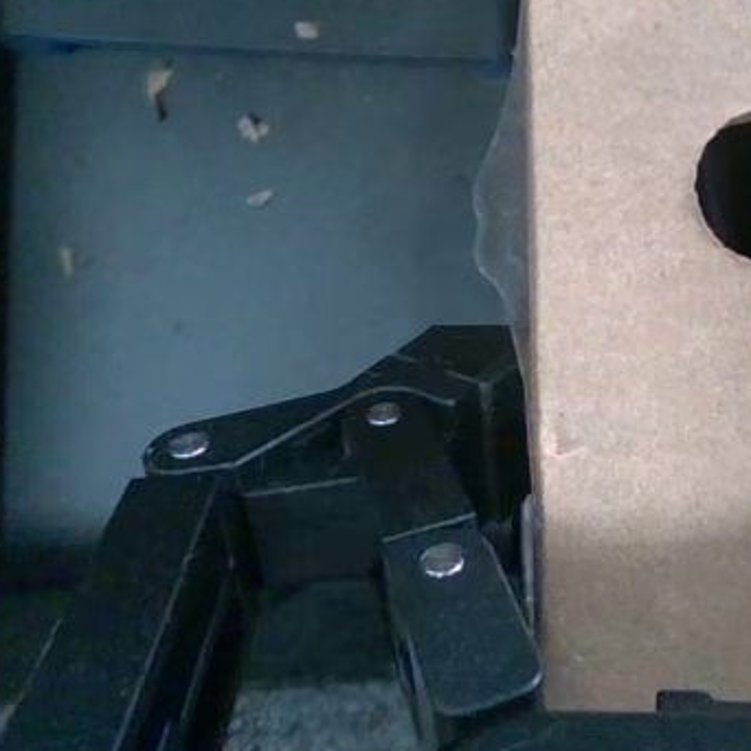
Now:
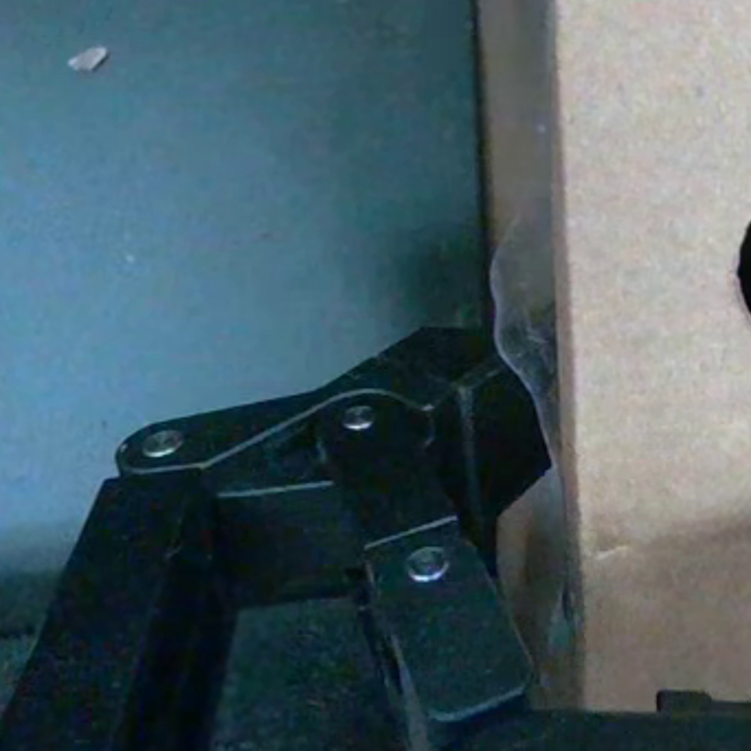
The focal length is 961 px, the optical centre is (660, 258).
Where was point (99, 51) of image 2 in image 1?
[267, 193]
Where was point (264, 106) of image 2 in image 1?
[371, 232]
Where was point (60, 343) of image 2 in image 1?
[226, 388]
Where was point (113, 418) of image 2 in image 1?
hidden
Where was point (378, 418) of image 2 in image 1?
on the gripper
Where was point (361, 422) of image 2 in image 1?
on the gripper
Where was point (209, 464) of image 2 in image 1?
on the gripper
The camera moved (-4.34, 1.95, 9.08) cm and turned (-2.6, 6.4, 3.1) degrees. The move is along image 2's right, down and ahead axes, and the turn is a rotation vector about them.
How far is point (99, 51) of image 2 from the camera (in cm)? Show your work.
In image 1: (267, 193)
Lens distortion: small
Corrected for the turn = (267, 193) rotated by (2.6, -6.4, -3.1) degrees = (129, 170)
Shift in y = 170 - 51 = 119 px
Pixels from centre = 170 - 258 = -88 px
Depth = (focal length * move down - pixels from centre * move ahead) / shift = (961 * 1.95 - (-88) * 9.08) / 119 = (1873.95 - (-799.04)) / 119 = 2672.99 / 119 = 22.5 cm
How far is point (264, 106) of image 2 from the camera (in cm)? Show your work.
In image 1: (371, 232)
Lens distortion: small
Corrected for the turn = (371, 232) rotated by (2.6, -6.4, -3.1) degrees = (246, 206)
Shift in y = 206 - 106 = 100 px
Pixels from centre = 206 - 258 = -52 px
Depth = (focal length * move down - pixels from centre * move ahead) / shift = (961 * 1.95 - (-52) * 9.08) / 100 = (1873.95 - (-472.16)) / 100 = 2346.11 / 100 = 23.5 cm
